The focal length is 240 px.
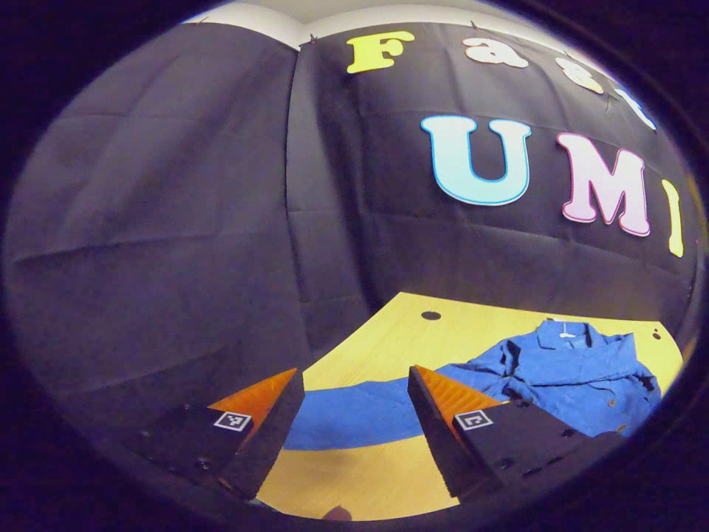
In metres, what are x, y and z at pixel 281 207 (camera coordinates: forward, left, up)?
(0.750, 0.248, 0.223)

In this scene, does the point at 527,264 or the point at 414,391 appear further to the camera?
the point at 527,264

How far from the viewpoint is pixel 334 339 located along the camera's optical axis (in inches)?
36.96

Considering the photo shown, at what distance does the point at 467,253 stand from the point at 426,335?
0.334 metres

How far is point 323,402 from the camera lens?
0.934 ft

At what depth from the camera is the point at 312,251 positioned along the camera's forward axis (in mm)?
829

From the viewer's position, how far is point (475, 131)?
527 mm

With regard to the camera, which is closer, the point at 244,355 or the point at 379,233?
the point at 244,355

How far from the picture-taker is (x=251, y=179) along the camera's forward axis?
0.646 meters

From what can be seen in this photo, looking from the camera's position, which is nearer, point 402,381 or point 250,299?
point 402,381

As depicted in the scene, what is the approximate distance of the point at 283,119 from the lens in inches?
26.99

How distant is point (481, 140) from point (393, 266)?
0.561m

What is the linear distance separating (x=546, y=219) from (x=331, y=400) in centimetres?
72.6

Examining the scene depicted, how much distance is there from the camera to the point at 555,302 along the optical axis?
0.539m

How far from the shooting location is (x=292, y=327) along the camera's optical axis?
0.810 metres

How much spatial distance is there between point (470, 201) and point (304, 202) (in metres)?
0.539

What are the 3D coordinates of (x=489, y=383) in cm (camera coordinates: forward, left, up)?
(30.0, -22.4, -22.1)
